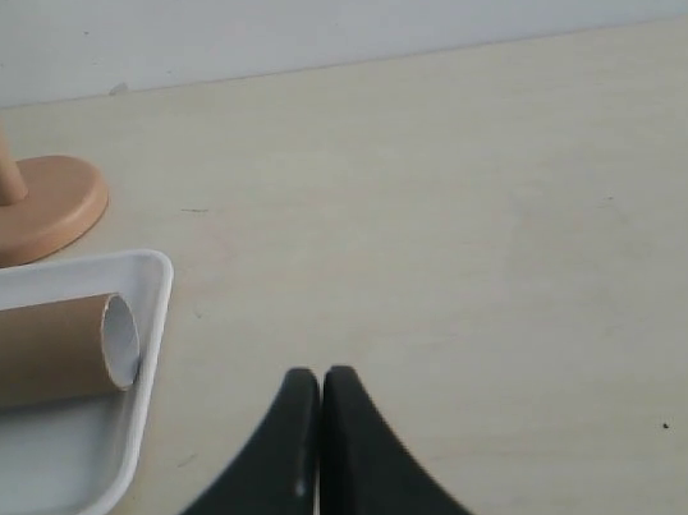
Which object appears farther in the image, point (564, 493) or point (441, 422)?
point (441, 422)

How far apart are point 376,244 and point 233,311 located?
4.09 inches

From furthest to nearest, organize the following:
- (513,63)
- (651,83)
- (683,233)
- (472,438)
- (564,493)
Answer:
(513,63), (651,83), (683,233), (472,438), (564,493)

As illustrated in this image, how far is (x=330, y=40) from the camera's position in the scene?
63.7 centimetres

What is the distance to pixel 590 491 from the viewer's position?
0.274 m

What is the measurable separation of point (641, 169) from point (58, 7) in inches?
20.99

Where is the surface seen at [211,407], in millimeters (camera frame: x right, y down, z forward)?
(-69, 78, 329)

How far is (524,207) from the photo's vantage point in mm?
432

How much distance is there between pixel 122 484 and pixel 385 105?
0.399 metres

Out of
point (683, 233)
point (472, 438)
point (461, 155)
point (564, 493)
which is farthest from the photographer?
point (461, 155)

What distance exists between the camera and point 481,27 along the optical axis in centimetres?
64.1

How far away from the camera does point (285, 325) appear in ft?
1.210

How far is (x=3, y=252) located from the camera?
432 millimetres

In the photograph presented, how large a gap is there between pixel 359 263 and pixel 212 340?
4.12 inches

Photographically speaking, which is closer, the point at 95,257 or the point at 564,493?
the point at 564,493

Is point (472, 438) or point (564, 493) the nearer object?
point (564, 493)

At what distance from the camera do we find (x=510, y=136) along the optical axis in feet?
1.660

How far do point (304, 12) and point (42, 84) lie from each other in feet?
0.924

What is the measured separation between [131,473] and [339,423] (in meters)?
0.234

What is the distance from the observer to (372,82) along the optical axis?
2.009 ft

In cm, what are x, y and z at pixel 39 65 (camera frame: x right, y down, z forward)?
(-30.9, -19.4, 63.2)

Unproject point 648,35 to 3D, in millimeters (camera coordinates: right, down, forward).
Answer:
(297, -217, 626)

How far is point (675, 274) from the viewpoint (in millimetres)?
368
